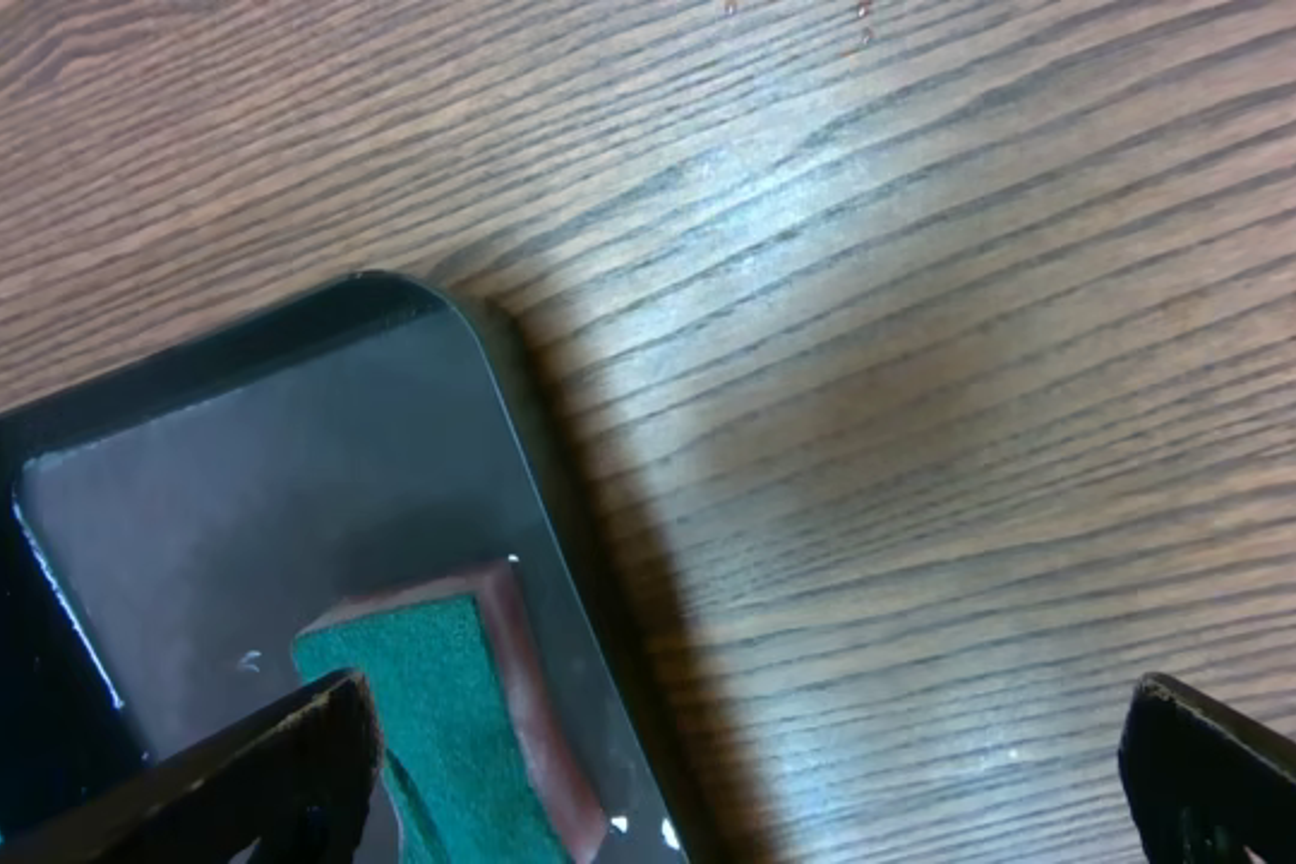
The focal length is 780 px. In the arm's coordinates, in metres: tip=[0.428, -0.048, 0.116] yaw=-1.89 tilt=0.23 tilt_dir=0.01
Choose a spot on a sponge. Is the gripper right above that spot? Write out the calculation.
Sponge: at (495, 802)
Going straight down, the gripper lands at: (782, 465)
Error right in the picture ≈ -0.074 m
Error up in the picture ≈ -0.088 m
Picture right, in the arm's axes = (cos(yaw), sin(yaw)) = (cos(-1.89), sin(-1.89)) = (-0.314, -0.949)
Picture up, in the arm's axes = (-sin(yaw), cos(yaw)) = (0.949, -0.314)
Move = error right × picture right + error up × picture up = -0.074 × (-0.314, -0.949) + (-0.088) × (0.949, -0.314) = (-0.060, 0.098) m
New position = tip + move = (0.428, -0.048) + (-0.060, 0.098) = (0.368, 0.050) m
Length of the move = √((-0.060)² + 0.098²) = 0.115 m
Lined up (within 0.02 m)? 0.115 ≥ 0.02, so no
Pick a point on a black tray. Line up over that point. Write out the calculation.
Black tray: at (313, 459)
Going straight down, the gripper lands at: (782, 465)
Error right in the picture ≈ -0.135 m
Error up in the picture ≈ -0.002 m
Picture right, in the arm's axes = (cos(yaw), sin(yaw)) = (cos(-1.89), sin(-1.89)) = (-0.314, -0.949)
Picture up, in the arm's axes = (-sin(yaw), cos(yaw)) = (0.949, -0.314)
Move = error right × picture right + error up × picture up = -0.135 × (-0.314, -0.949) + (-0.002) × (0.949, -0.314) = (0.040, 0.129) m
New position = tip + move = (0.428, -0.048) + (0.040, 0.129) = (0.468, 0.081) m
Length of the move = √(0.040² + 0.129²) = 0.135 m
Lined up to begin with (within 0.02 m)? 0.135 ≥ 0.02, so no
